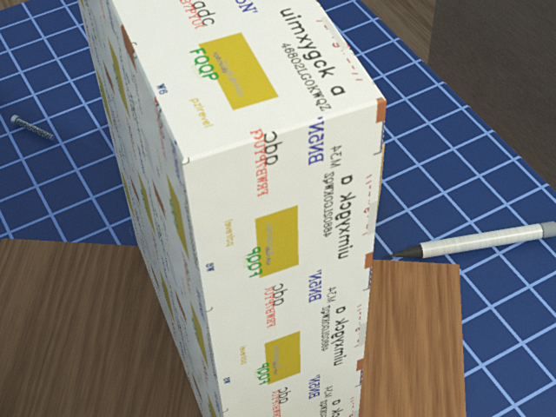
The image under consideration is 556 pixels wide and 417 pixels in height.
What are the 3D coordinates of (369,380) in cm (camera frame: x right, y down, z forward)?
(4.6, 8.6, 45.0)

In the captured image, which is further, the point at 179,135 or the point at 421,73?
the point at 421,73

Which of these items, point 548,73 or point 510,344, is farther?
point 548,73

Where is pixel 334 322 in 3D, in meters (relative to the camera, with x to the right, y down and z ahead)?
(0.020, 0.040, 0.312)

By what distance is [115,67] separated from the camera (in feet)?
1.017

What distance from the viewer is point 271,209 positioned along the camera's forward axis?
25.2 cm

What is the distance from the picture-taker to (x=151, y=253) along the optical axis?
0.425 metres

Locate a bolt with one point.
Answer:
(30, 127)

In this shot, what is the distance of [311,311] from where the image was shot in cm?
30.1

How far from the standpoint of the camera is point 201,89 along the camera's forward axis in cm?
24.1

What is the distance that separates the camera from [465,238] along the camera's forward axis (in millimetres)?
494

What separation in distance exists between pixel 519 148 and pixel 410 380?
1.592 ft

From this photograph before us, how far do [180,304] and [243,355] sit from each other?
64 millimetres

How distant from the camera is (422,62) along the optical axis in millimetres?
601

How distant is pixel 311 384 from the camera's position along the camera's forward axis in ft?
1.114

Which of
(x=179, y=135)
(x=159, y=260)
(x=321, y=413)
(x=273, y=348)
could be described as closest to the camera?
(x=179, y=135)

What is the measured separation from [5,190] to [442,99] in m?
0.279

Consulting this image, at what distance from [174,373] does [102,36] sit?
19.8cm
